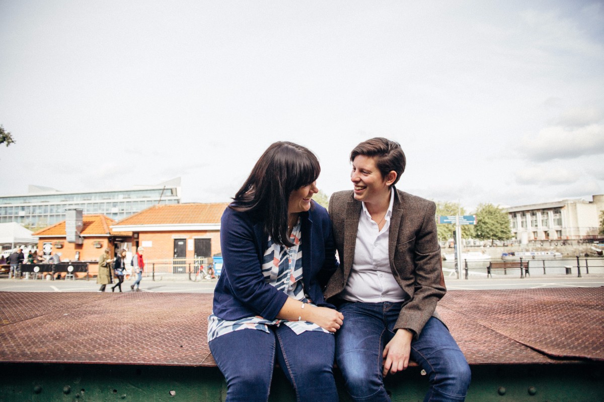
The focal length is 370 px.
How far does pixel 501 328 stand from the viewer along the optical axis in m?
2.39

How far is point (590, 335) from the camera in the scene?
2129mm

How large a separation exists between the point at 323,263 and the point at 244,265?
2.01ft

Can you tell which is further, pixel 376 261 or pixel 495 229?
pixel 495 229

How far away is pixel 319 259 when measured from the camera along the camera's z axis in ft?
7.14

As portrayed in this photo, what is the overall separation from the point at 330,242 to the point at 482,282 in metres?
17.0

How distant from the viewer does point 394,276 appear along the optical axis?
7.14 ft

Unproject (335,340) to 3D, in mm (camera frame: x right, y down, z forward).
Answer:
(177, 739, 1939)

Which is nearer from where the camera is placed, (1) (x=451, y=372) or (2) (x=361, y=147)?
(1) (x=451, y=372)

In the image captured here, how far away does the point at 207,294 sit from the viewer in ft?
14.1

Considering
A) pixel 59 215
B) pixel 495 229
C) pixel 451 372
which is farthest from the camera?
pixel 59 215

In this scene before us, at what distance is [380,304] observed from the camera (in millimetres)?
2189

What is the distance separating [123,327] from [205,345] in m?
0.87

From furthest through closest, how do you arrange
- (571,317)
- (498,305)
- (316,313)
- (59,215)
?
(59,215), (498,305), (571,317), (316,313)

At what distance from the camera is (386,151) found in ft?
7.22

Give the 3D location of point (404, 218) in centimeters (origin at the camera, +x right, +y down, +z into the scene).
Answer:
(62, 11, 223)

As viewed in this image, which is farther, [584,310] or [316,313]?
[584,310]

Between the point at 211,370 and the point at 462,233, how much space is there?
2589 inches

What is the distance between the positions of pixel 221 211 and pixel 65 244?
11466 mm

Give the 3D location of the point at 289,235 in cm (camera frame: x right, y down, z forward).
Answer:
(-7, 20, 206)

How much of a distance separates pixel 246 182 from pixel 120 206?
8710cm

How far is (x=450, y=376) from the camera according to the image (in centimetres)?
163

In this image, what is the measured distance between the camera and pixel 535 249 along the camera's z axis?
54.9 metres
